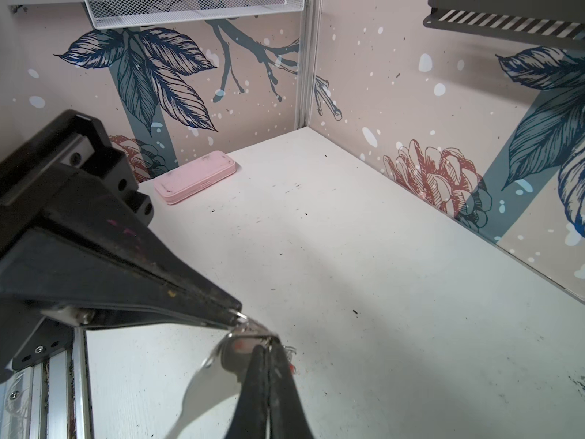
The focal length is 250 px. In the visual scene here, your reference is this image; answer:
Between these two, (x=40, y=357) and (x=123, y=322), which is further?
(x=40, y=357)

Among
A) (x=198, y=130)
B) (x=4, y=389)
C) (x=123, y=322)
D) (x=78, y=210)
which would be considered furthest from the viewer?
(x=198, y=130)

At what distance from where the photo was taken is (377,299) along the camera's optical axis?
1.422 feet

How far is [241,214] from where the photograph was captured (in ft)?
1.804

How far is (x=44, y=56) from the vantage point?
1.417 feet

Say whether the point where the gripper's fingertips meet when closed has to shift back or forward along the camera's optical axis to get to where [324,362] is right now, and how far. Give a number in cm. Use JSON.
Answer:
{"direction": "forward", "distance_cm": 26.6}

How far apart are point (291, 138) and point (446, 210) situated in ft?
1.523

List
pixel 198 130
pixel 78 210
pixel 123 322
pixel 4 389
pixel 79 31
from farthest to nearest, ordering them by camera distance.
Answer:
pixel 198 130 → pixel 79 31 → pixel 4 389 → pixel 123 322 → pixel 78 210

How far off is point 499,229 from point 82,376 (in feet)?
2.548

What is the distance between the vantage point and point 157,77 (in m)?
0.568

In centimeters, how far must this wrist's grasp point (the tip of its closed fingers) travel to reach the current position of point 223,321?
2.1

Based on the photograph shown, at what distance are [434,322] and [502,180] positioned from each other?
30.8cm

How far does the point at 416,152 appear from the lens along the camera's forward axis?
635 mm

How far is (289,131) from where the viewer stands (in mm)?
912

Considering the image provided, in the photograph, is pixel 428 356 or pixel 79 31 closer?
pixel 428 356

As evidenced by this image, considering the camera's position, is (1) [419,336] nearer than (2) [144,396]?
No

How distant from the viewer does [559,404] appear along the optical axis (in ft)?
1.161

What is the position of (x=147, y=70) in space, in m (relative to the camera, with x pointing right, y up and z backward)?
(-0.347, 0.331, -0.548)

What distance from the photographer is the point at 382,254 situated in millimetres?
501

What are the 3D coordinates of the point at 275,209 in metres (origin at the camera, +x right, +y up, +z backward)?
(-0.042, 0.022, -0.569)

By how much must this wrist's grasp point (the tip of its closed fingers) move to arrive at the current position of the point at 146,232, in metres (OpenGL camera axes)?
(-0.048, 0.044, 0.002)

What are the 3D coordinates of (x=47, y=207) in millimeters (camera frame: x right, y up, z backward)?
(-84, 4, -77)

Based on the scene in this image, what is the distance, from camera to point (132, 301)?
83 millimetres

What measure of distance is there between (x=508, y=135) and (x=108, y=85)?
0.825m

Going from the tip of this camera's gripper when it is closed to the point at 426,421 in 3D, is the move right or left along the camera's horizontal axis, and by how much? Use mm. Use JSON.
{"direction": "right", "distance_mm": 174}

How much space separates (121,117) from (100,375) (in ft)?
1.729

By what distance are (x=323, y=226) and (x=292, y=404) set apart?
47.9 centimetres
